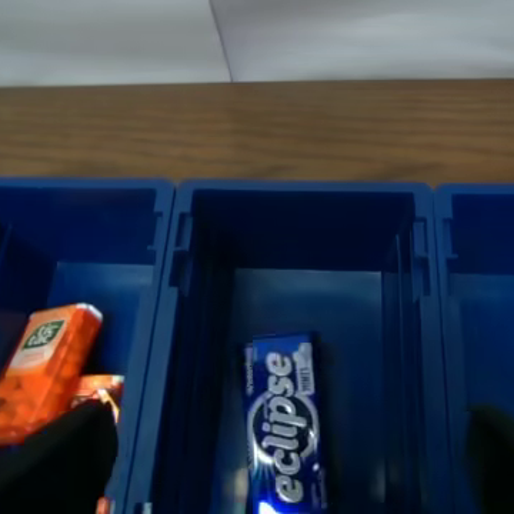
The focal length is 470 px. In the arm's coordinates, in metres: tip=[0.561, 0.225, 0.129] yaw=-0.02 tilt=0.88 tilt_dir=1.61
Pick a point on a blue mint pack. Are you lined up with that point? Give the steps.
Blue mint pack: pixel (283, 423)
Spot straight below the gripper: (313, 427)
Error right in the picture: about -0.012 m
Error up in the picture: about 0.002 m
Picture right, in the arm's axes = (cos(yaw), sin(yaw)) = (cos(-0.02), sin(-0.02)) = (1.000, -0.020)
Picture up, in the arm's axes = (-sin(yaw), cos(yaw)) = (0.020, 1.000)
Move = error right * picture right + error up * picture up = -0.012 * (1.000, -0.020) + 0.002 * (0.020, 1.000) = (-0.012, 0.002) m
Goal = tip + move = (0.561, 0.225) + (-0.012, 0.002) = (0.549, 0.227) m
Length of the move = sqrt((-0.012)^2 + 0.002^2) = 0.012 m
Lined up (within 0.02 m)? 0.012 < 0.02, so yes
